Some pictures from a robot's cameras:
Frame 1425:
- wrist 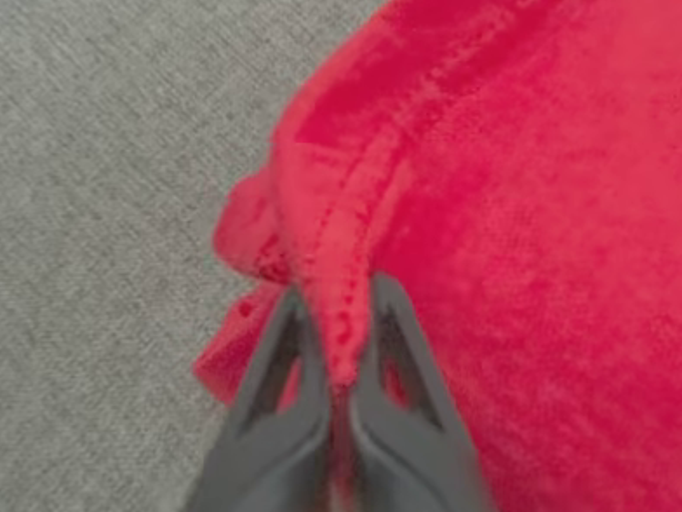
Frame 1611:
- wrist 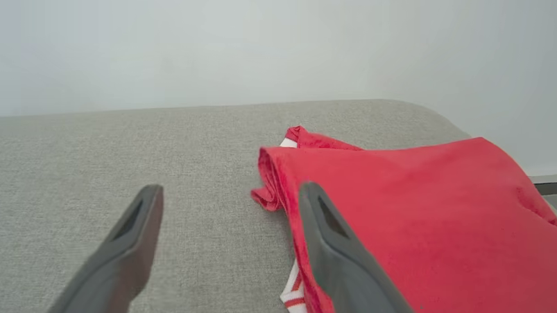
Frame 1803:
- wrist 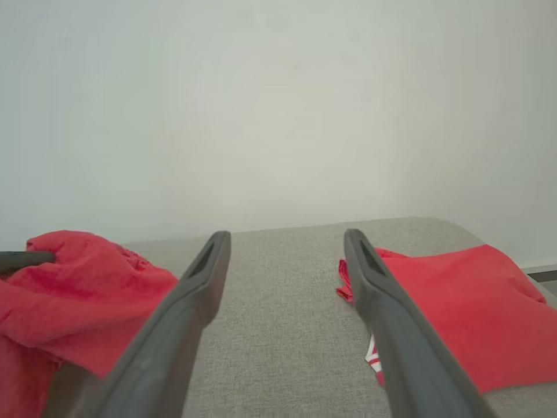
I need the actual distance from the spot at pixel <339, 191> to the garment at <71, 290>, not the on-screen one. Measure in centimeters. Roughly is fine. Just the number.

53

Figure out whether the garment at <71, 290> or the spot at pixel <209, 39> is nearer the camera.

garment at <71, 290>

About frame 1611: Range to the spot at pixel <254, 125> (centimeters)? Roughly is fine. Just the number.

37

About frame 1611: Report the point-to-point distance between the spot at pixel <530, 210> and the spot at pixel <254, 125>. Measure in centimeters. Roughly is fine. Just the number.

25

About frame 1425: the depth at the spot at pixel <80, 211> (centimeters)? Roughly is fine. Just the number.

16

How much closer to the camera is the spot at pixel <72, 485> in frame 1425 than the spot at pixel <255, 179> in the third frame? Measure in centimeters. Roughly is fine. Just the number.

50

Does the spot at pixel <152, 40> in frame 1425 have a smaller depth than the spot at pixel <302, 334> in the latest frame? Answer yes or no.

Yes.

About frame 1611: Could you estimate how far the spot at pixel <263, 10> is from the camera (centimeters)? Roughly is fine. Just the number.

53

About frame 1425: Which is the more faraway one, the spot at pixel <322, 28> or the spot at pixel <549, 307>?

spot at pixel <322, 28>

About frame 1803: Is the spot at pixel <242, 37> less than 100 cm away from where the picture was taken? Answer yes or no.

Yes.

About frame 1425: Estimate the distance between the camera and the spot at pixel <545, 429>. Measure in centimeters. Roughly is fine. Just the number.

12

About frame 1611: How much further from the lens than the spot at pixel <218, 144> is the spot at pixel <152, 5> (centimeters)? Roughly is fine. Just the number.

17

